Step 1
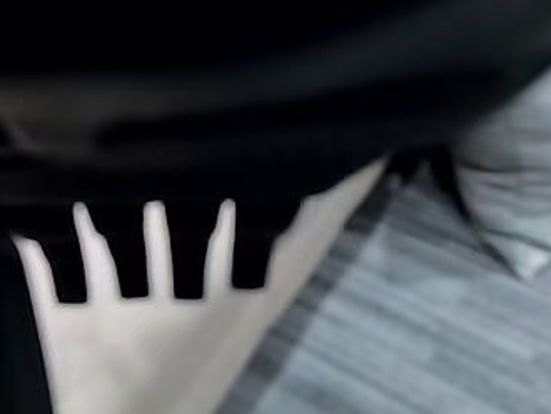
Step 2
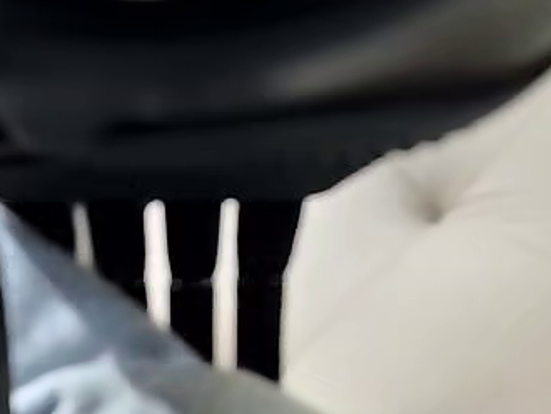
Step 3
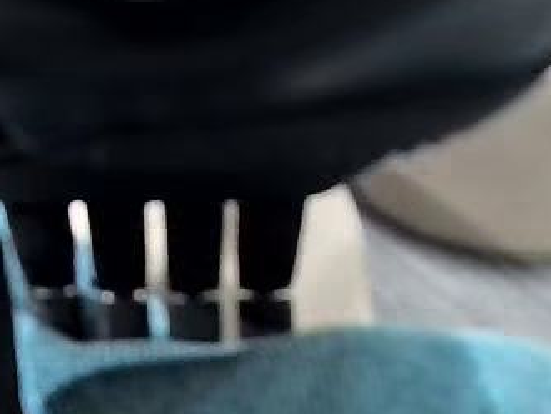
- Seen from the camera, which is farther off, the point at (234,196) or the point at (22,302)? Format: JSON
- {"result": "point at (22,302)"}
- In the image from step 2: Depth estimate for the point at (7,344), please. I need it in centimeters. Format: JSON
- {"result_cm": 7.5}
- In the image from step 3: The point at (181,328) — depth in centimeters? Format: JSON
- {"result_cm": 11.2}
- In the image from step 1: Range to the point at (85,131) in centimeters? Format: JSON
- {"result_cm": 6.0}
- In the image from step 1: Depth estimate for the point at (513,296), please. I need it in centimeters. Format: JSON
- {"result_cm": 73.5}
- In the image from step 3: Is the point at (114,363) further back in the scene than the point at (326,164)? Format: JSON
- {"result": true}
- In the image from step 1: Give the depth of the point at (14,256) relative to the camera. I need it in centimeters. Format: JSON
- {"result_cm": 7.6}
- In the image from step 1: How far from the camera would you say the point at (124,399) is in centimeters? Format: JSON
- {"result_cm": 25.1}
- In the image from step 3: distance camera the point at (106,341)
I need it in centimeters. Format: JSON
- {"result_cm": 11.3}
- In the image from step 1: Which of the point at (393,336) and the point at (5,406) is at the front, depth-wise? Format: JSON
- {"result": "point at (5,406)"}
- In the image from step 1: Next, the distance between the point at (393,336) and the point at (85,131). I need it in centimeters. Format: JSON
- {"result_cm": 67.2}
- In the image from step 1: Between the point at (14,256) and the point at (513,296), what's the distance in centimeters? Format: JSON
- {"result_cm": 75.8}
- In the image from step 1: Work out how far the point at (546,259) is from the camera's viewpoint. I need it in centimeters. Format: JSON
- {"result_cm": 75.7}
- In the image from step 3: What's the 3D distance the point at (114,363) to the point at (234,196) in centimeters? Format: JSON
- {"result_cm": 7.9}
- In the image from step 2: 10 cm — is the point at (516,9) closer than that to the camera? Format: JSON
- {"result": true}
